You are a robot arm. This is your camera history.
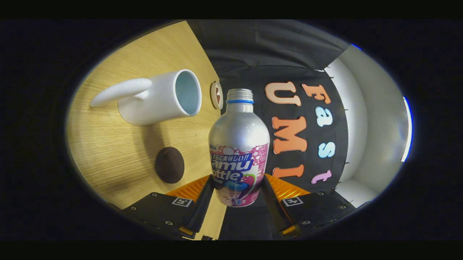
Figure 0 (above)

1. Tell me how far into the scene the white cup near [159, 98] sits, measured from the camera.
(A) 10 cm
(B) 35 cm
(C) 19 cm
A
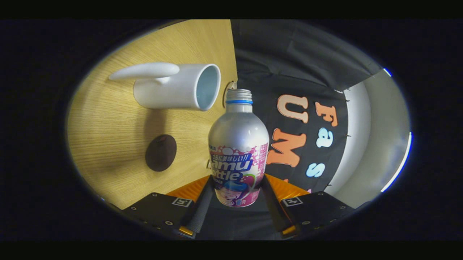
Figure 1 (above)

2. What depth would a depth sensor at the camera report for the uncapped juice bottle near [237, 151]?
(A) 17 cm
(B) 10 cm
B
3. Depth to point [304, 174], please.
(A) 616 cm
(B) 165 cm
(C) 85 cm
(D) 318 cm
C
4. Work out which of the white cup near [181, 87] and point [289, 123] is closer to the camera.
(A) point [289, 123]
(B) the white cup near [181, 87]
B
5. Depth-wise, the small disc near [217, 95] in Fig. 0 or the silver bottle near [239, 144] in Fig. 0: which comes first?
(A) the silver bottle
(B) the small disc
A
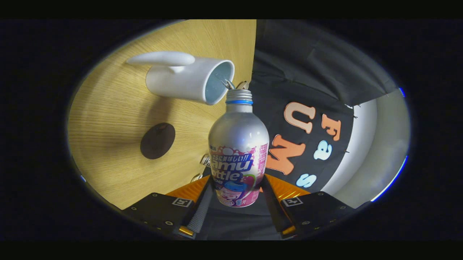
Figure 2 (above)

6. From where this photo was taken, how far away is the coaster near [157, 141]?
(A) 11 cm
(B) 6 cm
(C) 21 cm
C
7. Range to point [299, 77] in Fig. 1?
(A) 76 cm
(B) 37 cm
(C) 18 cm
A
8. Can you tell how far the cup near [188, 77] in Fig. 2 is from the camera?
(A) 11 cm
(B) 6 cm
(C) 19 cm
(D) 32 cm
A
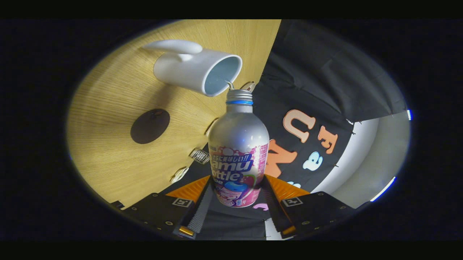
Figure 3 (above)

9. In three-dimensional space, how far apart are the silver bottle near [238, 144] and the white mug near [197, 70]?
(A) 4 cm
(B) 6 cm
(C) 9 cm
C
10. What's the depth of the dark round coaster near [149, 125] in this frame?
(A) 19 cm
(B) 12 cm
A
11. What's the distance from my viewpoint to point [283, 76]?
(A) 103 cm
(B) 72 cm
B
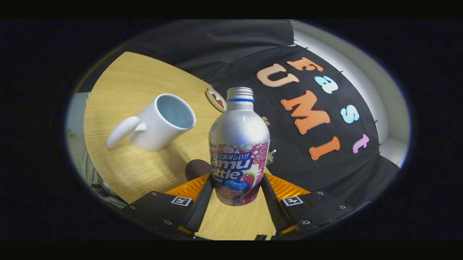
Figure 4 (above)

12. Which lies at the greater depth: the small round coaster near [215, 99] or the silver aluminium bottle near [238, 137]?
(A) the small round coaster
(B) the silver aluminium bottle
A
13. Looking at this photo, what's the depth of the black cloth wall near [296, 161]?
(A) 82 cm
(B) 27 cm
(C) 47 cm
A
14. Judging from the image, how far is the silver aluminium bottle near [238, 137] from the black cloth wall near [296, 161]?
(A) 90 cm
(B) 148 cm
A
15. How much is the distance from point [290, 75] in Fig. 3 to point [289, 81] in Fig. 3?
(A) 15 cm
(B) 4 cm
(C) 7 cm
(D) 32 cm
C
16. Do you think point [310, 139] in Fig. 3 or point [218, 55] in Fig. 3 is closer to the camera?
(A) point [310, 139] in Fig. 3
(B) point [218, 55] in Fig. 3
B
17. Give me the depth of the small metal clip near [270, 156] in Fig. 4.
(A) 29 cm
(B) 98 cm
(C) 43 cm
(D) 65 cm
D
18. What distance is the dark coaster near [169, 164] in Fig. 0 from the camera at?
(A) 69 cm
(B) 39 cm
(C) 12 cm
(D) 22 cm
D
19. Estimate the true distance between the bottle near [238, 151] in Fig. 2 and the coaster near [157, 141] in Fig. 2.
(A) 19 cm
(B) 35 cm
A
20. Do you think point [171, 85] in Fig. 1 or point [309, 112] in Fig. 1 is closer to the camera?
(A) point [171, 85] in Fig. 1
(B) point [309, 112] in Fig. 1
A
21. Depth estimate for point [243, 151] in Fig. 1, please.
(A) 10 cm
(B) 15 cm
A
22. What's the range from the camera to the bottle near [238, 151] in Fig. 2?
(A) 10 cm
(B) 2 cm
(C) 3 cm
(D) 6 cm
A
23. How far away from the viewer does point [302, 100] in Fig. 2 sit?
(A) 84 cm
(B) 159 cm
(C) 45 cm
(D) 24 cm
A
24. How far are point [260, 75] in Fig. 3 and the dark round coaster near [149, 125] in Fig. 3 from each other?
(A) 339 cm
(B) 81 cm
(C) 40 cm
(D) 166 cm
B
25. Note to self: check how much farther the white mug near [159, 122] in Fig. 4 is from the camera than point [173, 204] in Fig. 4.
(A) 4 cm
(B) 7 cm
B
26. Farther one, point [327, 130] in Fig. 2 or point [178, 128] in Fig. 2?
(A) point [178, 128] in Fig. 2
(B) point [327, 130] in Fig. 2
B
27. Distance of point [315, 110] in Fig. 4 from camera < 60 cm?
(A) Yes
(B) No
B
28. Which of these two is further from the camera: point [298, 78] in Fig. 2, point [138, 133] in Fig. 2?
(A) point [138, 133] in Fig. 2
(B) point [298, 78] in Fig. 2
B
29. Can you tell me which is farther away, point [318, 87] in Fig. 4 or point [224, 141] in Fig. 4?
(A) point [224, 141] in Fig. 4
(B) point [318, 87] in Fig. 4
B
